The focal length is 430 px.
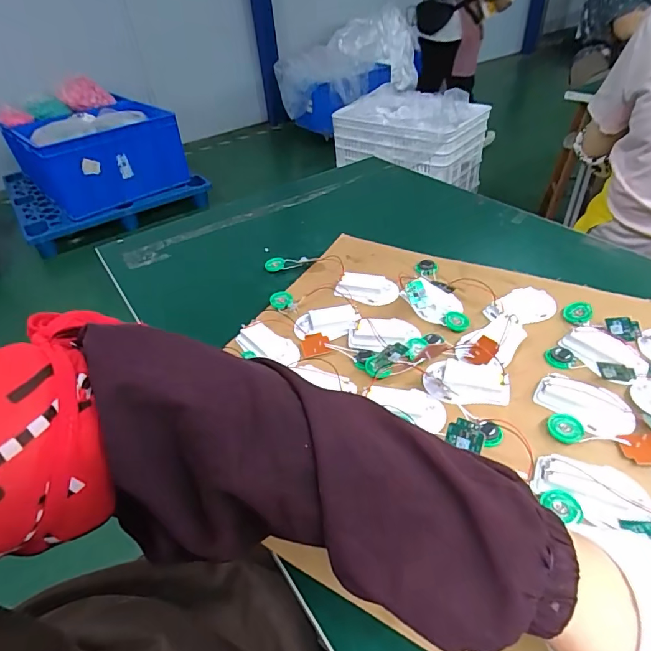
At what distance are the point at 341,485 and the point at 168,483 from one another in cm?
7.4

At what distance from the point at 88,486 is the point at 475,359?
35.7 centimetres

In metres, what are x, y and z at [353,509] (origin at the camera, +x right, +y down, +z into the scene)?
(0.012, 0.080, 0.186)

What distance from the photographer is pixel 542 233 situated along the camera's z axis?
26.12 inches

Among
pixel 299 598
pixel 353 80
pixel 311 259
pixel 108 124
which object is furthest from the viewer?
pixel 353 80

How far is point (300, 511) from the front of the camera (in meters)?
0.187

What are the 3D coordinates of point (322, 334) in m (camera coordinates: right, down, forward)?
(-0.003, 0.010, 0.490)

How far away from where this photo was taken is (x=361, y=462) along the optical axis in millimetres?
192

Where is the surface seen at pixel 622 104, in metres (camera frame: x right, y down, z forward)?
(0.556, -0.414, 0.806)

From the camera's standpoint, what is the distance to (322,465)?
0.190 metres

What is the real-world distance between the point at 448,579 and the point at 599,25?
1.762 m

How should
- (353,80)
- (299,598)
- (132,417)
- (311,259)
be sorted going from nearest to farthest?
(132,417)
(299,598)
(311,259)
(353,80)

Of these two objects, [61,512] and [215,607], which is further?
[215,607]

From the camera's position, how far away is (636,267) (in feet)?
1.955

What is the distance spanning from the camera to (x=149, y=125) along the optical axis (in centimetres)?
205.0

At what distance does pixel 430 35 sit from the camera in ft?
6.567

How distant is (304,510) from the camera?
188 mm

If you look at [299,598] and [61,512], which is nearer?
[61,512]

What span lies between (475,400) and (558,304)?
0.182 metres

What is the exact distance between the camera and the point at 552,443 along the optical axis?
0.374 metres

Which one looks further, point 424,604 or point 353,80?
point 353,80

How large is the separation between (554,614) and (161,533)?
172mm

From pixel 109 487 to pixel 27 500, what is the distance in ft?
0.097
